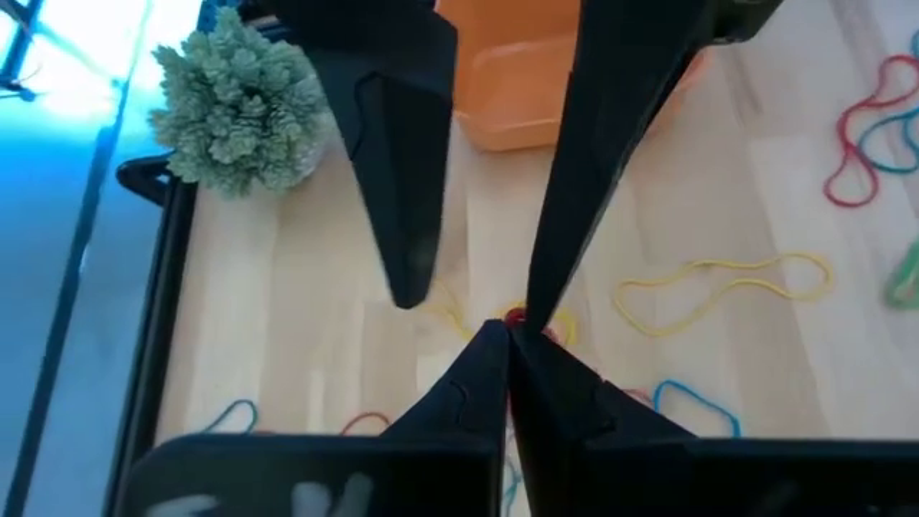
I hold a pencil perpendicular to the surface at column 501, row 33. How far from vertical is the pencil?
About 67°.
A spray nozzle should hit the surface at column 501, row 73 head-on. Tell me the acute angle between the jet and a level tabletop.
About 87°.
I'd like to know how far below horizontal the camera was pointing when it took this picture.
About 66°.
